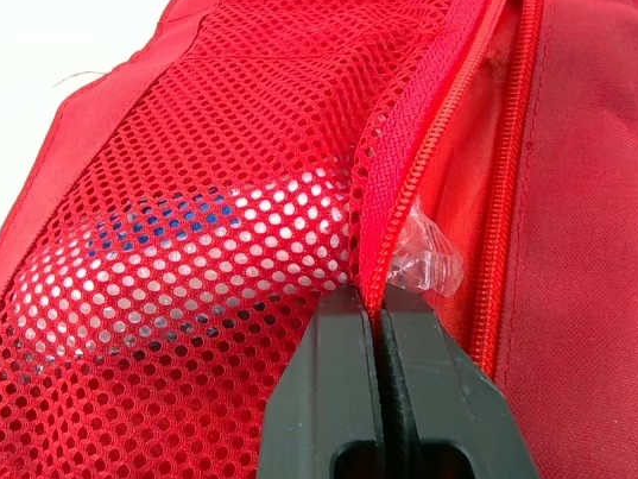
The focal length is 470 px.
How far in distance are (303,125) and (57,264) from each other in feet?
0.238

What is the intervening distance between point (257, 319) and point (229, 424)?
0.076ft

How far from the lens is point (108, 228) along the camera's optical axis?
0.120 metres

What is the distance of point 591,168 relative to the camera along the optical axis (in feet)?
0.396

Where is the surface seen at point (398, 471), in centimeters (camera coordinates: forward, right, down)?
(6.1, 1.0, 3.1)

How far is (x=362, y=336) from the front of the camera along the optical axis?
7.0 cm

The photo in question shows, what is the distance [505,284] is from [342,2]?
0.113 metres

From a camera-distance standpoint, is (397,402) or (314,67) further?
(314,67)

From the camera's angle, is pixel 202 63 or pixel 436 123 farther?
pixel 202 63

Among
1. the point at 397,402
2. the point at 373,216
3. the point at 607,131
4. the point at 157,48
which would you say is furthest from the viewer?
the point at 157,48

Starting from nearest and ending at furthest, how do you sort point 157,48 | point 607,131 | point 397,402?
point 397,402 < point 607,131 < point 157,48

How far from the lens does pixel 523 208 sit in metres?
0.114

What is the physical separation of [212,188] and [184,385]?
0.048m

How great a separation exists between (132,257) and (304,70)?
72 millimetres

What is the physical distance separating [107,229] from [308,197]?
0.053m

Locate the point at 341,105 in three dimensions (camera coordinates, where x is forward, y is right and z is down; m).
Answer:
(0.123, 0.006, -0.035)

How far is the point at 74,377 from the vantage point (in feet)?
0.355

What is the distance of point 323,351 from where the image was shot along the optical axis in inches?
2.64

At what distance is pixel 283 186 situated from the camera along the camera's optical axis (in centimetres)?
11.3

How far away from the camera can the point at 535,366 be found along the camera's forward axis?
0.321 feet

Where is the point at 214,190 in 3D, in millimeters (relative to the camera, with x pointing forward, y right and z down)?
(120, -27, -12)

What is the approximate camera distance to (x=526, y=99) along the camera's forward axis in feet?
0.417
